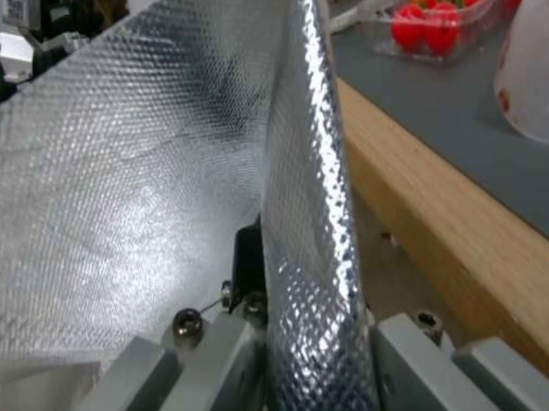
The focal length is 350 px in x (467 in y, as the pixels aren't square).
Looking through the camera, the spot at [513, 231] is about 145mm away.
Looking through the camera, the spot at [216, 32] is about 135mm away.
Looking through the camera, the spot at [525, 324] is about 115mm away.
